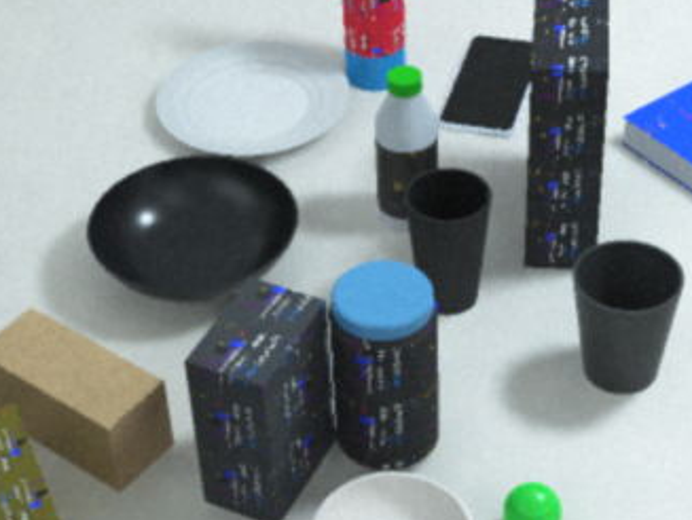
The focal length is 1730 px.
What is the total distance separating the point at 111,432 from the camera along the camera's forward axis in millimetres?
1273

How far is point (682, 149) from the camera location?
1.554m

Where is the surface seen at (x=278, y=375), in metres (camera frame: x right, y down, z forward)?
(-0.047, 0.080, 1.204)

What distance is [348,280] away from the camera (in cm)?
125.9

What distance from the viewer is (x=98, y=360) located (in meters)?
1.324

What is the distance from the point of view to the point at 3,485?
4.005 ft

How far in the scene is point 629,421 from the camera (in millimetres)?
1350

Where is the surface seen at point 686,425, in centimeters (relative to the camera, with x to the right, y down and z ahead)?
(26.3, 12.8, 134.5)

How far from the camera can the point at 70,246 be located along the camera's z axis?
5.047ft

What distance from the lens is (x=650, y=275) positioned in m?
1.366

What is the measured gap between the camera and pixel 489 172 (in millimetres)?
1592

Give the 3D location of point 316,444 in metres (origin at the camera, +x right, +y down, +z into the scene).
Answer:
(-0.023, 0.140, 1.310)
